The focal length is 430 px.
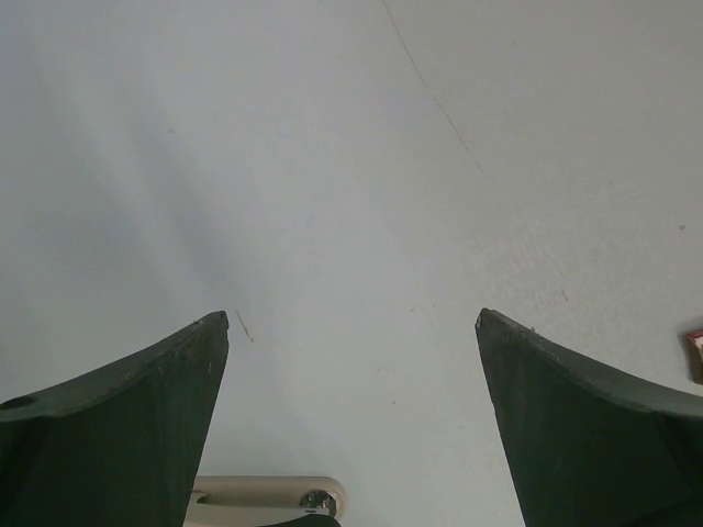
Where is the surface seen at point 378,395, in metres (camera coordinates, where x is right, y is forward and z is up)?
(0.017, 0.319, -0.096)

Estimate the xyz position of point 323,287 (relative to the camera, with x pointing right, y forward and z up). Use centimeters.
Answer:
(-2.3, 30.8, -1.4)

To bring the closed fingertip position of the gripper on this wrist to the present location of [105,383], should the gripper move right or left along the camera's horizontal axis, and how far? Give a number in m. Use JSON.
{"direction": "left", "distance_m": 0.051}

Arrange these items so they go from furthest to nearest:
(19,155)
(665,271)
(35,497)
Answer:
(665,271), (19,155), (35,497)

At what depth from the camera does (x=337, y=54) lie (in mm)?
294

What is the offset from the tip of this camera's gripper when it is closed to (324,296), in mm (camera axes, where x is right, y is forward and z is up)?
(-20, 159, -4)

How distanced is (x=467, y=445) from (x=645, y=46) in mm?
321

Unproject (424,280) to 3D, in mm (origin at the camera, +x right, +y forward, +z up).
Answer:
(50, 313, -10)

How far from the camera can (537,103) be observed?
306mm

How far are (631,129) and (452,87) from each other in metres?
0.137

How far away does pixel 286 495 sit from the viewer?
31.2cm

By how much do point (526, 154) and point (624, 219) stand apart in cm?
9.1

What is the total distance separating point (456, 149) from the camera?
1.001 ft

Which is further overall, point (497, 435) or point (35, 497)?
point (497, 435)

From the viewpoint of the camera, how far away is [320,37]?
11.49 inches

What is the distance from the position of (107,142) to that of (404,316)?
0.239m

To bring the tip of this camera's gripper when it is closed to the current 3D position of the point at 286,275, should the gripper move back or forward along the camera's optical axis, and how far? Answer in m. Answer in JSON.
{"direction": "forward", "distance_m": 0.156}

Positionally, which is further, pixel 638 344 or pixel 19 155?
pixel 638 344

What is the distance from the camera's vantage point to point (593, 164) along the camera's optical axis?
1.027ft

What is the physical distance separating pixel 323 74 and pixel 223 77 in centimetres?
6.8

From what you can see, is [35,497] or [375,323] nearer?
[35,497]

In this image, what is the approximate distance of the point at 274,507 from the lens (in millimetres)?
309

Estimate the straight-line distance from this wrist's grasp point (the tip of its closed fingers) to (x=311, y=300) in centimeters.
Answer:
16.2

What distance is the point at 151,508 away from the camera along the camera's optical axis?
0.323 ft

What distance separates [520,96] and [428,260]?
13.4cm

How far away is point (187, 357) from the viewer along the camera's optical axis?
12.0 centimetres

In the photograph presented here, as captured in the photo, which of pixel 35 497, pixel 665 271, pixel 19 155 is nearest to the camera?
pixel 35 497
